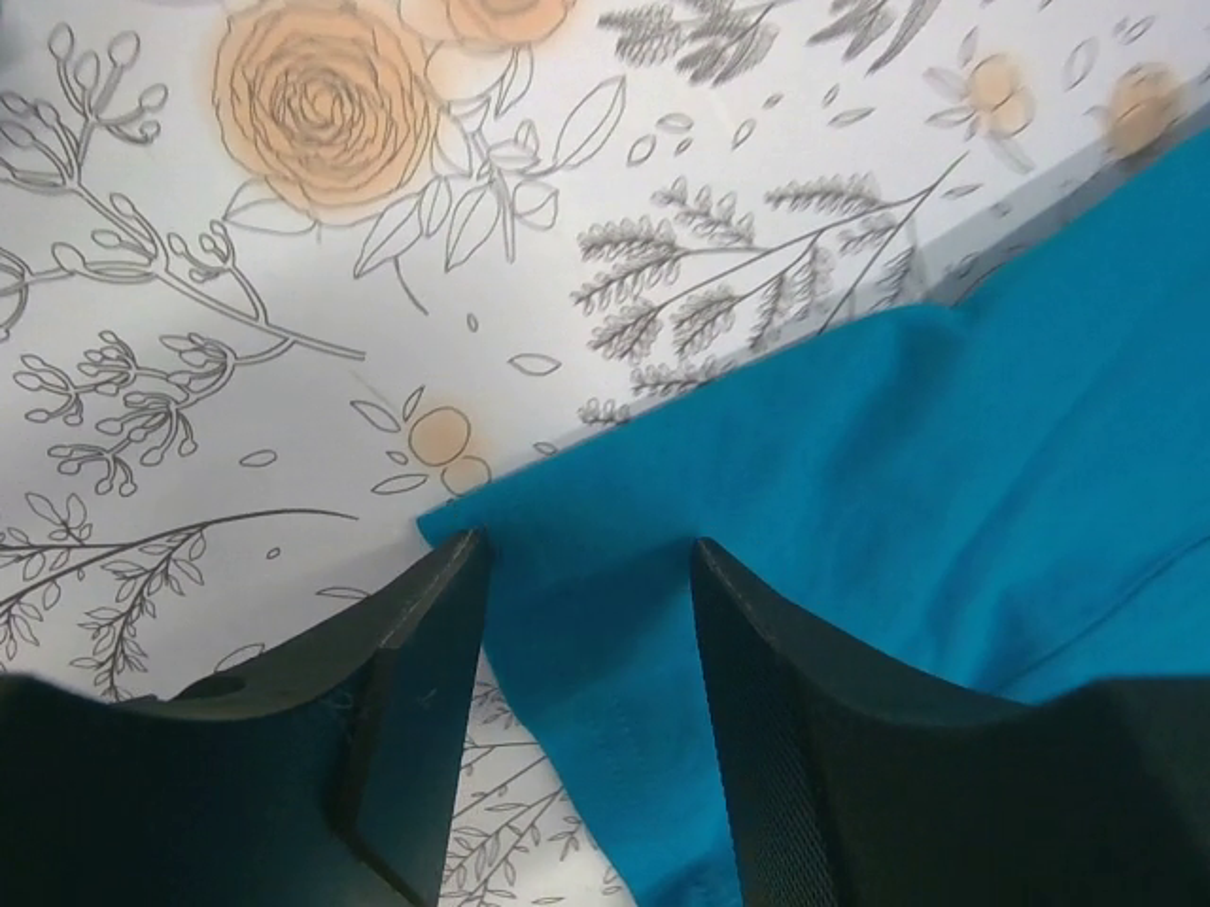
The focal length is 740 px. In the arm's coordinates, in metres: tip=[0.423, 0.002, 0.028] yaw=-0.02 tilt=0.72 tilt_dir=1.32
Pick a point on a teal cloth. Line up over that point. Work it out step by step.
Teal cloth: pixel (972, 482)
Where the gripper would land: (577, 539)
Gap right in the image ≈ 0.088 m
Gap up in the image ≈ 0.011 m
Image right, in the arm's axes = (cos(yaw), sin(yaw)) = (cos(-0.02), sin(-0.02)) = (1.000, -0.020)
Image up, in the arm's axes = (-sin(yaw), cos(yaw)) = (0.020, 1.000)
Move = gap right × image right + gap up × image up = 0.088 × (1.000, -0.020) + 0.011 × (0.020, 1.000) = (0.088, 0.009) m
Goal = tip + move = (0.423, 0.002) + (0.088, 0.009) = (0.511, 0.011) m
Length of the move = √(0.088² + 0.009²) = 0.088 m
Lined up before moving (within 0.02 m)? 0.088 ≥ 0.02, so no
